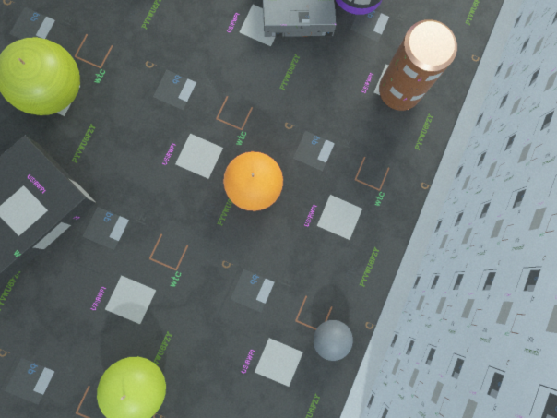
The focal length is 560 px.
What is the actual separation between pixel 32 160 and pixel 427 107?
44.4 cm

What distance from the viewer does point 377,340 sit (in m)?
1.538

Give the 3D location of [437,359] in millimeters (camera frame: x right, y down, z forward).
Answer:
(323, 306, 1116)

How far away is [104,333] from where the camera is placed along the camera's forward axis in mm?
621

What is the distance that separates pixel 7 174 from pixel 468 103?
1.364 meters

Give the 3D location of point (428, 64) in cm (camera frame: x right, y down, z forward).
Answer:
(14.5, -14.0, 53.0)

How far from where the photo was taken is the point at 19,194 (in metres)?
0.601

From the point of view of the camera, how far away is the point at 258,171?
58.9 centimetres

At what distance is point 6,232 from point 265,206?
263mm

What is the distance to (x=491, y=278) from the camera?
39.95 inches

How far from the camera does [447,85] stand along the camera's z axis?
0.668 metres

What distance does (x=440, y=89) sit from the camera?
2.188 feet

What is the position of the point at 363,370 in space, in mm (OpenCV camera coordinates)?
(235, 444, 1526)

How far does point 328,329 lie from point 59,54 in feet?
1.312

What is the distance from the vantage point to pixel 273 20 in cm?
64.1

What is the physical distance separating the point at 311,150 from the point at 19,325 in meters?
0.367

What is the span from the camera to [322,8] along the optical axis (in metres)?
0.644

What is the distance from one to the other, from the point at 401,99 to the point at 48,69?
37.3 centimetres
